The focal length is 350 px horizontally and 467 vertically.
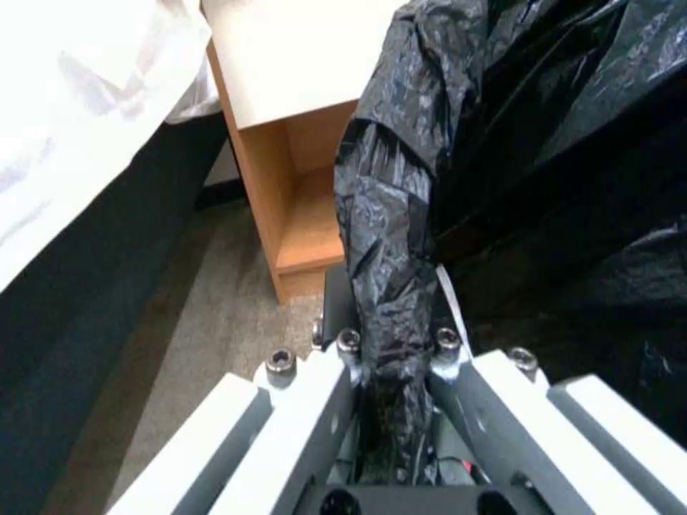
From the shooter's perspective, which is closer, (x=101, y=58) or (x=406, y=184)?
(x=406, y=184)

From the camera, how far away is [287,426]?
0.073 m

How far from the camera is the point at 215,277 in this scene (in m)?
0.799

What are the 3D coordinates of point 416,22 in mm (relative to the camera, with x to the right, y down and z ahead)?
(23, -53, 105)

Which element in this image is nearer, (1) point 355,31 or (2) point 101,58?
(2) point 101,58

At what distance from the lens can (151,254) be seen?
0.477 m

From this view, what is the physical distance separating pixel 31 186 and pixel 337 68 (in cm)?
36.8

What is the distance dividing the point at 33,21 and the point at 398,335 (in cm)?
32.2

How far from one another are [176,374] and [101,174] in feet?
1.306

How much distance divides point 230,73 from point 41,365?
1.162 ft

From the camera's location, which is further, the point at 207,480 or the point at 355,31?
the point at 355,31

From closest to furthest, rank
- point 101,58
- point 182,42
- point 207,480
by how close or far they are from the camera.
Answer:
point 207,480 → point 101,58 → point 182,42

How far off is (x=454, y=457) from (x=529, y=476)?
0.093 feet

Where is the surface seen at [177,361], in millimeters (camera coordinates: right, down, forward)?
(-310, 147, 658)

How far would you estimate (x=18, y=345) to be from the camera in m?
0.289

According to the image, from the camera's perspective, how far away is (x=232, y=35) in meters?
0.482

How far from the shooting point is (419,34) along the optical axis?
0.105 meters

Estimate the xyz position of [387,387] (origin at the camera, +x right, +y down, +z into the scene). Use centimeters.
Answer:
(1.2, 2.5, 9.1)

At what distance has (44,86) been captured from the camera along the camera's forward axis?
261mm

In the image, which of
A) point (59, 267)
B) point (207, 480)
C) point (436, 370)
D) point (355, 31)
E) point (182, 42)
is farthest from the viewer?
point (355, 31)

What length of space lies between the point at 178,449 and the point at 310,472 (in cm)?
2.7

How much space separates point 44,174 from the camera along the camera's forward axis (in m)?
0.263

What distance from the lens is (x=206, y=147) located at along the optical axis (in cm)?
66.9
